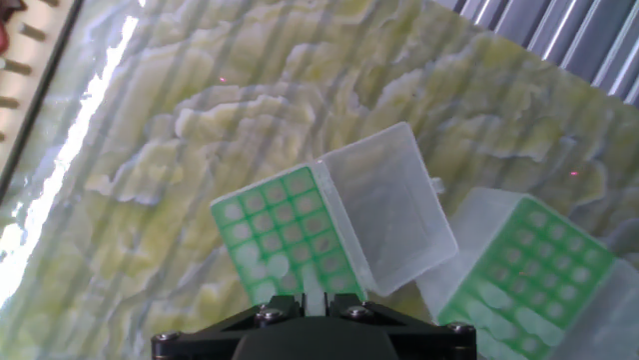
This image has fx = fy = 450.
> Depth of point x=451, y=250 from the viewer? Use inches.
16.4 inches
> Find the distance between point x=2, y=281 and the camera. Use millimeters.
489 millimeters
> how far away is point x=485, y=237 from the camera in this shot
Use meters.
0.367 meters
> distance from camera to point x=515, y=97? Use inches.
18.3 inches
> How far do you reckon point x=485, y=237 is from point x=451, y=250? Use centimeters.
5.4 centimeters
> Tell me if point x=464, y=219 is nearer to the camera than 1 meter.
Yes
